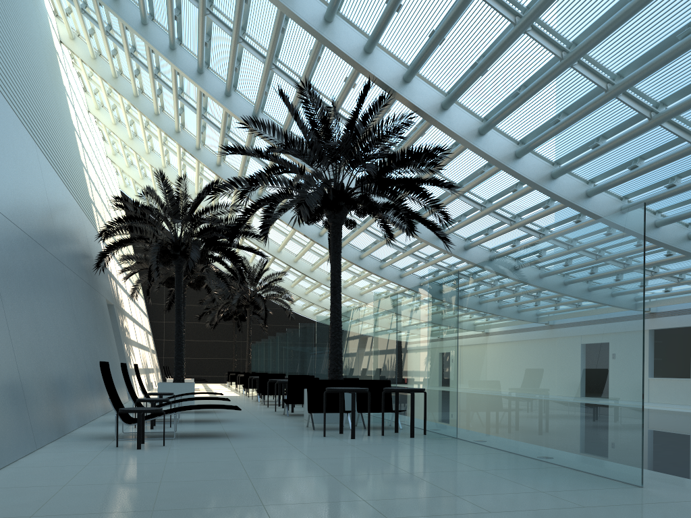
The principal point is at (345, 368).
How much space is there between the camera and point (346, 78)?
13328 millimetres

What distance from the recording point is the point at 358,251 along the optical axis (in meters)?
24.4

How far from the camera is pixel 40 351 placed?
28.7 feet

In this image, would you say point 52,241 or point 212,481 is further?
point 52,241

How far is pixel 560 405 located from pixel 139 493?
14.9 feet

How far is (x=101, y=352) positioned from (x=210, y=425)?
5.63 meters

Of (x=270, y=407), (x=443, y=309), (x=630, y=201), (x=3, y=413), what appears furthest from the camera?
(x=270, y=407)

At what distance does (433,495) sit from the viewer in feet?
16.5

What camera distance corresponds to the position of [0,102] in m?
9.70

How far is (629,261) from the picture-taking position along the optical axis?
18.5 ft

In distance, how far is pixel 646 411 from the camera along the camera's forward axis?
16.8m

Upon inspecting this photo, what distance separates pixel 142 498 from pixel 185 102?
60.6 ft

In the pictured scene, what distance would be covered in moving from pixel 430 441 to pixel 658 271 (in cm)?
1232

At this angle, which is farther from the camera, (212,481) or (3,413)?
(3,413)

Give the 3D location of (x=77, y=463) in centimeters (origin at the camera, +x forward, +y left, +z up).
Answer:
(652, 297, -105)

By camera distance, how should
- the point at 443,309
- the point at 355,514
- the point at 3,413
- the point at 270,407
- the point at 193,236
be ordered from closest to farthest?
the point at 355,514 → the point at 3,413 → the point at 443,309 → the point at 270,407 → the point at 193,236

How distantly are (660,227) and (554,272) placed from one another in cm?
866

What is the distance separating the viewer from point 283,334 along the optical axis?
2569 centimetres

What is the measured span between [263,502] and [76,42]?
23357 millimetres

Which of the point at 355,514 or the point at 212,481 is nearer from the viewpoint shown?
the point at 355,514

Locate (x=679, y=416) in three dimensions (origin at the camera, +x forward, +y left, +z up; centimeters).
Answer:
(1507, -856, -123)

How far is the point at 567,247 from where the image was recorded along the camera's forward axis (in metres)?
6.57

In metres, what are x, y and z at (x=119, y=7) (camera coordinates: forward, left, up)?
(16.36, 6.28, 10.03)
